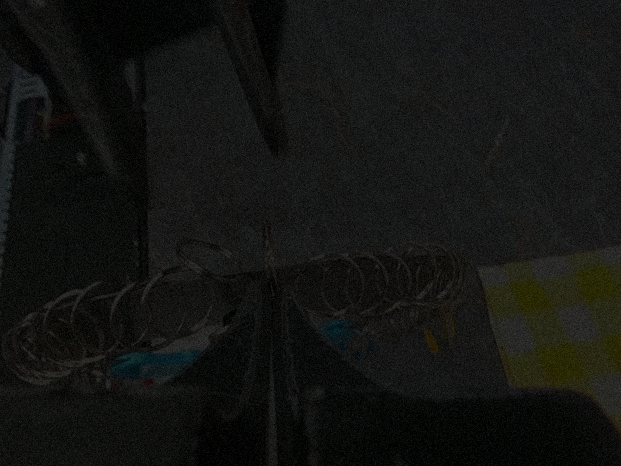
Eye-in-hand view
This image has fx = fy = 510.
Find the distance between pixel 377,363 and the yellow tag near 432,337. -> 4.5 centimeters
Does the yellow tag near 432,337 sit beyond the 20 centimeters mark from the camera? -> yep
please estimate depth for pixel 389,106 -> 47.9 centimeters
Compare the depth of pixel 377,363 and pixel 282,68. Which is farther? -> pixel 282,68
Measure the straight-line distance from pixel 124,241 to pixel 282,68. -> 22.9 centimeters
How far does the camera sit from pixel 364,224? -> 42.4 centimeters
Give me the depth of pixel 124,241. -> 42.0 centimeters
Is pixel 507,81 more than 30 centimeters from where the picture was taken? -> yep
